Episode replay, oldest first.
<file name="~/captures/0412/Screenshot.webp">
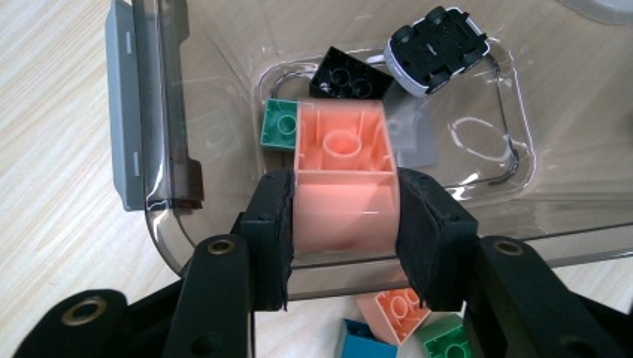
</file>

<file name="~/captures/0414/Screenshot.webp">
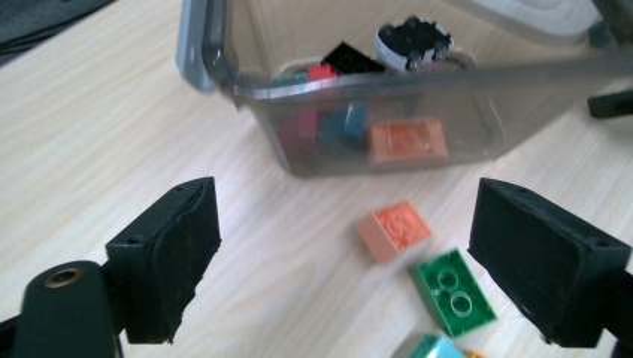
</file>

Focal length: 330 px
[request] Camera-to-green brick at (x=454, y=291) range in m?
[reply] roughly 0.216m
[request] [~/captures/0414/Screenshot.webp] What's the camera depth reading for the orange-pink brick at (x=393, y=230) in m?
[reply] roughly 0.227m
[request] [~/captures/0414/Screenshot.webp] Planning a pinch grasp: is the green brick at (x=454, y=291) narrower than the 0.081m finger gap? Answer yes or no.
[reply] yes
